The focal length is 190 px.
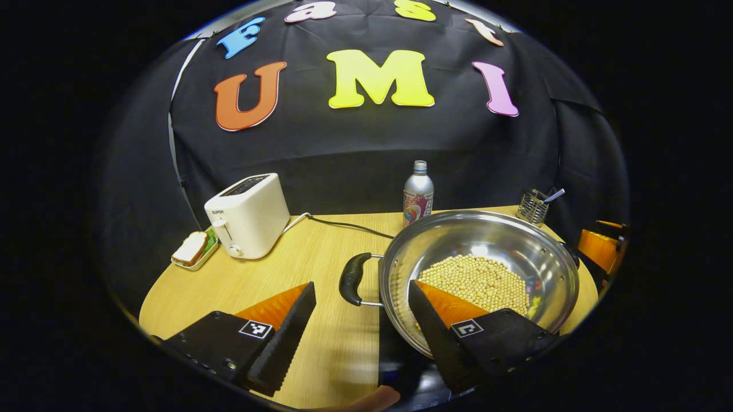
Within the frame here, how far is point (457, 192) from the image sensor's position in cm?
62.8

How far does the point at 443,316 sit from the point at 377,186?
544 millimetres

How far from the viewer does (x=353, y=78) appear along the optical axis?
423 millimetres

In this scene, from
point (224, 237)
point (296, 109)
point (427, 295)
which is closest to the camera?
point (427, 295)

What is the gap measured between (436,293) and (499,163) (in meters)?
0.71

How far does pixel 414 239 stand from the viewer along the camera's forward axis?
0.798 feet

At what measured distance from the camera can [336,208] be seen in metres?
0.63

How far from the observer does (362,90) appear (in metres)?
0.45

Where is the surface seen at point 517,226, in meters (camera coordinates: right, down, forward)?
(0.251, 0.034, 0.226)

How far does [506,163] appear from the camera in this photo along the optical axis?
0.56 metres

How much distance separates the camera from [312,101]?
456mm

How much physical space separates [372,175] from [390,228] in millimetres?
234

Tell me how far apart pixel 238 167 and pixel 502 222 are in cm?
78.1

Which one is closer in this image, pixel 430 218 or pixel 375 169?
pixel 430 218

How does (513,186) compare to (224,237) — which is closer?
(224,237)

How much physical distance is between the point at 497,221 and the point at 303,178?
1.840 ft

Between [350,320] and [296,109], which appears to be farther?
[296,109]

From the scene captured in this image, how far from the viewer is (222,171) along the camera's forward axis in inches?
20.92

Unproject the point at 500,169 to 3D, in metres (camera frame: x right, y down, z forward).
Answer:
(0.535, -0.180, 0.572)

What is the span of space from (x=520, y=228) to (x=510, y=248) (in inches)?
1.61

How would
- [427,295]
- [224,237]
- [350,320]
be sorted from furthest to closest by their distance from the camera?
1. [224,237]
2. [350,320]
3. [427,295]

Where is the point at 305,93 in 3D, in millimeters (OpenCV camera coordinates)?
(-187, -406, 439)

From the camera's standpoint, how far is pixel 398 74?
16.47 inches
